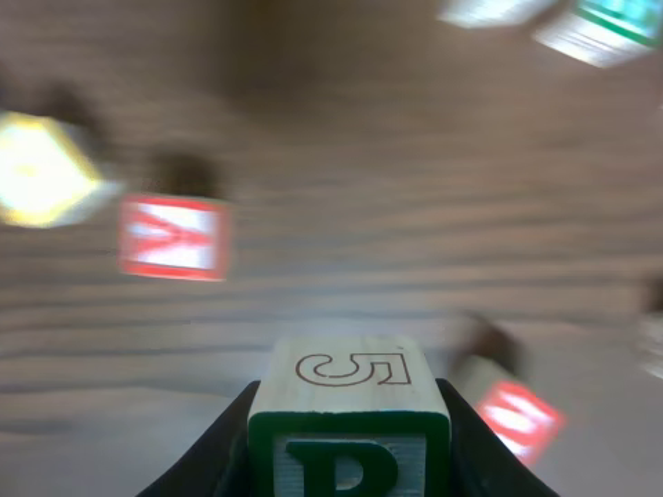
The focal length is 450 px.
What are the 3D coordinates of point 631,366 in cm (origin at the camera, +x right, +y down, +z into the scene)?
(15.5, 6.1, 22.6)

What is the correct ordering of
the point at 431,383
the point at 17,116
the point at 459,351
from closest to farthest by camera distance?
the point at 431,383, the point at 17,116, the point at 459,351

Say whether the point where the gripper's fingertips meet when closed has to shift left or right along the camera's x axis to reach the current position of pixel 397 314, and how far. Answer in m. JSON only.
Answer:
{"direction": "right", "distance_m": 0.030}

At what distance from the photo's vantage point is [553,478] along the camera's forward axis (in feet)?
0.76

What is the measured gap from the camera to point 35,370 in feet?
0.65

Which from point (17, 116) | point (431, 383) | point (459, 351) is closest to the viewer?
point (431, 383)

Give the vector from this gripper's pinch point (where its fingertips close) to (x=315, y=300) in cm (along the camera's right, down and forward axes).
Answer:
(-0.8, -1.0, 11.0)

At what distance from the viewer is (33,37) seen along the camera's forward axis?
180 millimetres

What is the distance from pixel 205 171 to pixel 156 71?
45 millimetres

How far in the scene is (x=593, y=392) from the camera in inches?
8.91

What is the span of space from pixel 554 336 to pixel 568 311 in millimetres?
14

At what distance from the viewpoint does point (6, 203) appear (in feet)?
0.52

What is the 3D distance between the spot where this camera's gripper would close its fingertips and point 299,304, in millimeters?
111

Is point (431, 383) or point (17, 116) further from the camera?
point (17, 116)

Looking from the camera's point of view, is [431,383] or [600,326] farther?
[600,326]

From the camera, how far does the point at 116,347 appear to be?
0.20 m

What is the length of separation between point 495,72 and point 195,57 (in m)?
0.13

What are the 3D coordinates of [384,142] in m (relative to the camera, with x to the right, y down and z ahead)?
(0.024, -0.047, 0.199)

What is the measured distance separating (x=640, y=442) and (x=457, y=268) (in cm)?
14.3

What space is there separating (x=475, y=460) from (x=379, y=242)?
0.15m

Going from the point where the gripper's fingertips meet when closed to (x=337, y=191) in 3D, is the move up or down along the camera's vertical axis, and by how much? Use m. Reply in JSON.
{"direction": "up", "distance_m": 0.059}

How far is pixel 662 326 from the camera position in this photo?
215mm

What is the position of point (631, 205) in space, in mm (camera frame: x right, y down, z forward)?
(146, -21, 214)

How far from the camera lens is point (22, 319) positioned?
194mm

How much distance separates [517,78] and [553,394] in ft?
0.51

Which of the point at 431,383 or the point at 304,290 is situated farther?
the point at 304,290

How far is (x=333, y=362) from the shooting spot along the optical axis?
8.3cm
